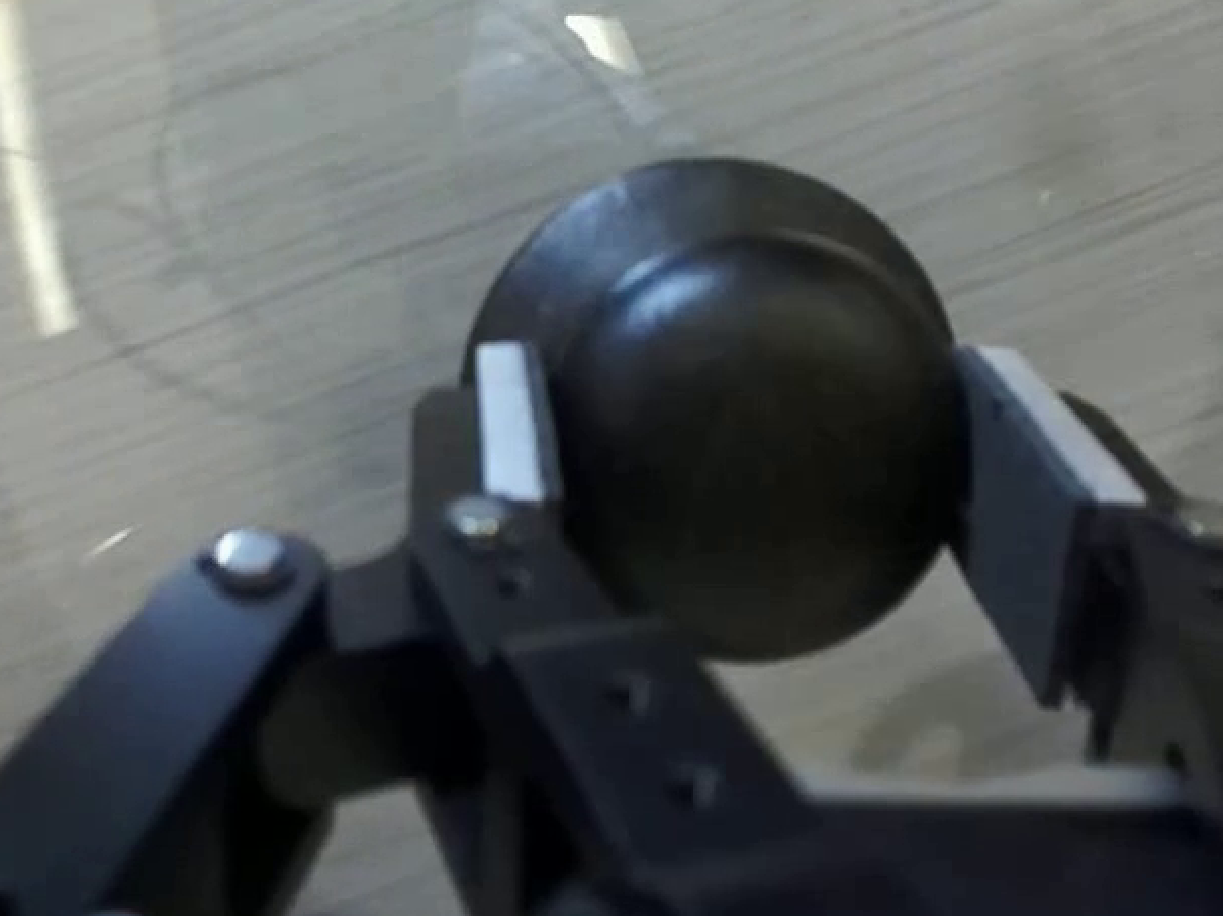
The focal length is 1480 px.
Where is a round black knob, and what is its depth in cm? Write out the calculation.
Location: (759, 502)
Edge pixels: (626, 172), (865, 627)
Size in the image = sqrt((865 - 626)^2 + (627 - 172)^2) = 514 px
True size: about 5.6 cm
Depth = focal length * true size / size in the image = 1480 * 5.6 / 514 = 16.1 cm
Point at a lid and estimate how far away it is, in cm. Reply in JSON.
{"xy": [366, 160], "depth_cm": 21.0}
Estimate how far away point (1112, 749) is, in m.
0.128
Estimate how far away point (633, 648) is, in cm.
10.1
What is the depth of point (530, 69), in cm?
21.0
